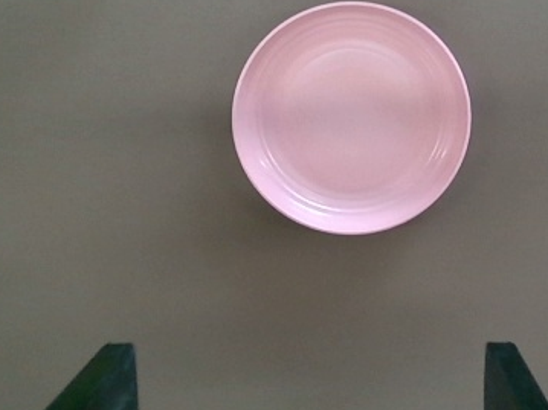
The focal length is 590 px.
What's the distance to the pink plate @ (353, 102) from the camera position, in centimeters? About 51.1 cm.
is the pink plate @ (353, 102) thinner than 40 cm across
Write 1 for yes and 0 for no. 1
